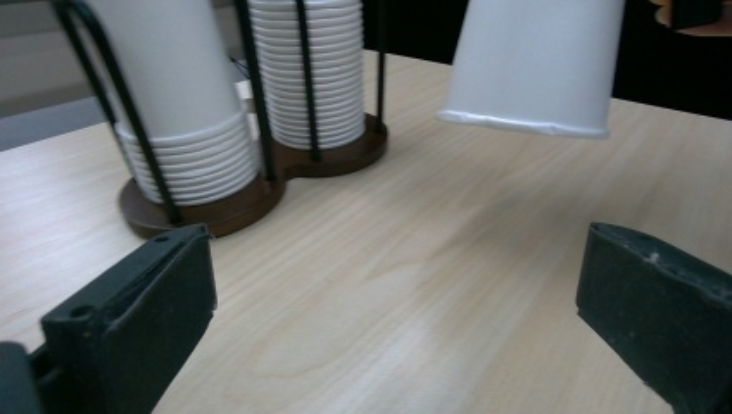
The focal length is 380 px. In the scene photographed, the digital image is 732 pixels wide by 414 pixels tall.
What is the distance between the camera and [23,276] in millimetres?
195

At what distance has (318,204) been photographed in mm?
245

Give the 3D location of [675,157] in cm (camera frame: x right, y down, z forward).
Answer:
(24.1, -3.9, 28.9)

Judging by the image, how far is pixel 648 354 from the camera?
6.8 cm

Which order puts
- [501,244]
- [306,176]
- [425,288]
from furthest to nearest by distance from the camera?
[306,176] > [501,244] > [425,288]

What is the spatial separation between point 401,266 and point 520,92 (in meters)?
0.101

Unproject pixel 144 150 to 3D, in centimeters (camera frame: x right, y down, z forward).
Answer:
(-10.9, -2.8, 18.3)

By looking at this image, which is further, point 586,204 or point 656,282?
point 586,204

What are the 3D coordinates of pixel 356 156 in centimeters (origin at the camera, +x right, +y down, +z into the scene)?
(-0.7, -3.8, 27.6)

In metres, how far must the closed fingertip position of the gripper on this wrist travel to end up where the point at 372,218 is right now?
0.119

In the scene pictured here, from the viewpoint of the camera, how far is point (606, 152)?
0.978ft

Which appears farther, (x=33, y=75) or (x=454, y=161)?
(x=33, y=75)

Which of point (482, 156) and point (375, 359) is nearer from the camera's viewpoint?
point (375, 359)

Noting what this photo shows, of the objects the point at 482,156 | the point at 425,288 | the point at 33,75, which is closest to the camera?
the point at 425,288

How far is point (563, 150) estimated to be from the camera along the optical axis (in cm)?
30.2

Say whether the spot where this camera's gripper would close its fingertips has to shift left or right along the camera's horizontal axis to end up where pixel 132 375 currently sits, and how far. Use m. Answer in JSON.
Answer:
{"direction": "left", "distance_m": 0.047}

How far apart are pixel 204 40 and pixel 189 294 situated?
6.50 inches

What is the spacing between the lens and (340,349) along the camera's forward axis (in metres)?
0.159

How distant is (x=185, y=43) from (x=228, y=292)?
126 mm

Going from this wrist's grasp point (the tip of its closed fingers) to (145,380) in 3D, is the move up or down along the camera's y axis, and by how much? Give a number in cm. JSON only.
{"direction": "down", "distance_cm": 2.2}

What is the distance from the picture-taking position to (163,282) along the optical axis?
2.66 inches

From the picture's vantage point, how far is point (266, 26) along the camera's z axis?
0.239 m

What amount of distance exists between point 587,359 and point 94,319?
172mm

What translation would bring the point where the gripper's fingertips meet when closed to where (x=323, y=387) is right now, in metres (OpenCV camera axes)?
(-0.026, 0.063, 0.032)

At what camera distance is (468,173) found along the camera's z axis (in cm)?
27.5

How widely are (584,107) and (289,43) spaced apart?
174 mm

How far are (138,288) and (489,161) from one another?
0.877 feet
